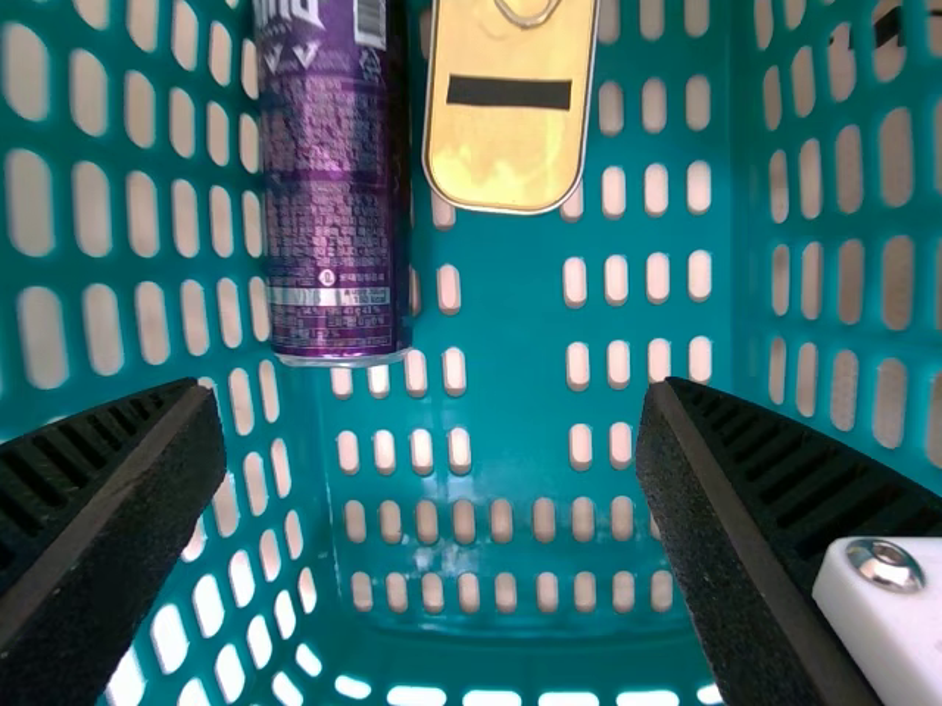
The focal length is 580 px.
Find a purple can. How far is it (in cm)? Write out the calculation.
Pixel: (336, 191)
Opposite edges: (265, 181), (406, 176)
Size in pixels = sqrt((406 - 265)^2 + (181 - 176)^2) = 141 px
Real size: about 5.2 cm
Depth = focal length * real size / size in pixels = 580 * 5.2 / 141 = 21.4 cm
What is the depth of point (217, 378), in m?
0.20
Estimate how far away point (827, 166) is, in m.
0.18
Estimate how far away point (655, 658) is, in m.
0.26
